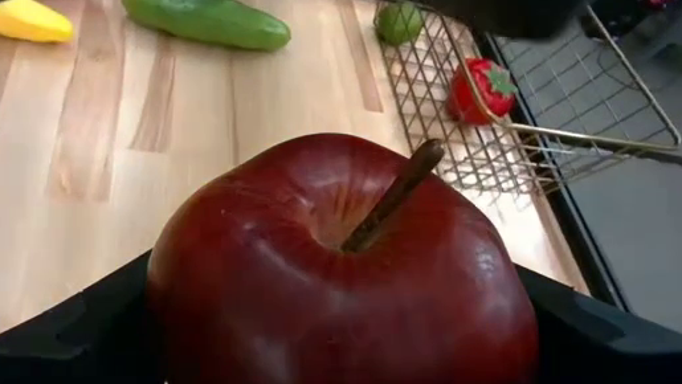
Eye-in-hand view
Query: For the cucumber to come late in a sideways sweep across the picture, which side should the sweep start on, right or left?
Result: right
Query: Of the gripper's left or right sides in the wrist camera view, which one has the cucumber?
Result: left
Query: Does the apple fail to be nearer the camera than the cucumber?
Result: no
